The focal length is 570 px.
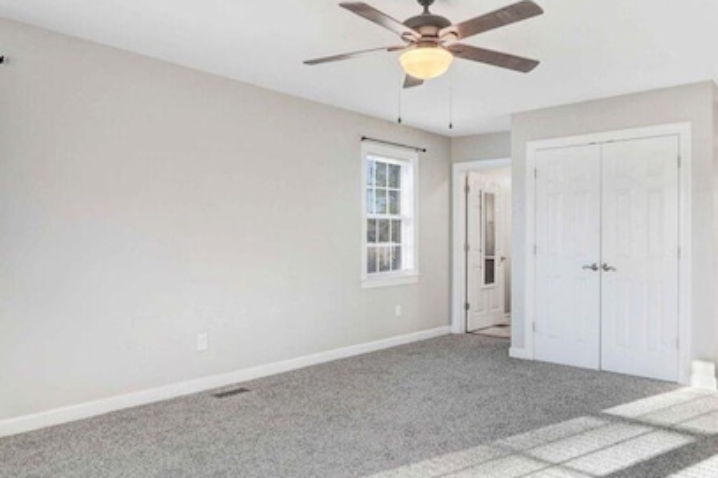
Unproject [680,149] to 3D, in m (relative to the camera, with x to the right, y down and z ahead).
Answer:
(2.69, -0.75, 4.69)

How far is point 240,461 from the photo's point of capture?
3.05m

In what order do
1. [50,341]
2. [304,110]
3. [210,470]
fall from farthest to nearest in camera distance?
[304,110], [50,341], [210,470]

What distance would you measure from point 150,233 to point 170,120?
0.87 metres

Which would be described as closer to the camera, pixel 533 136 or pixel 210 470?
pixel 210 470

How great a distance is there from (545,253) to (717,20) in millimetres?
2572

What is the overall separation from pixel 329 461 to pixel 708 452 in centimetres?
213

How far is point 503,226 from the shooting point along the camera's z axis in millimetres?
8007

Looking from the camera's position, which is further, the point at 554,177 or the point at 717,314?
the point at 554,177

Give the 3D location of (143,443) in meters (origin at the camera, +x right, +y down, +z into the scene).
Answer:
(-1.27, 1.22, 3.34)

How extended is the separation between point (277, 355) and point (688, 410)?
3326 mm

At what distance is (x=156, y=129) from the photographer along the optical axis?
4.32 metres

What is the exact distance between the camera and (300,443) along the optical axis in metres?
3.30

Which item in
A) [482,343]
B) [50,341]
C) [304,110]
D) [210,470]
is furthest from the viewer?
[482,343]

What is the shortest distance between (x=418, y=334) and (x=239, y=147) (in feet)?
10.2

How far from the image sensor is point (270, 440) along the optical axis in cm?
337

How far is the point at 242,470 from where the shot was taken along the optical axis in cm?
293

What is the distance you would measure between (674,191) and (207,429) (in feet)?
13.6

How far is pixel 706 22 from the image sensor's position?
3428 mm

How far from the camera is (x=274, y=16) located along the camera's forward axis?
3.48 m

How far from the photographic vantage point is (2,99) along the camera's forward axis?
3576 mm

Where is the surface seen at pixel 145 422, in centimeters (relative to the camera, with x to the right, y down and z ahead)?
(-141, 122, 374)

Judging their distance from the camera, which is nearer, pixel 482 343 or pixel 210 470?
pixel 210 470
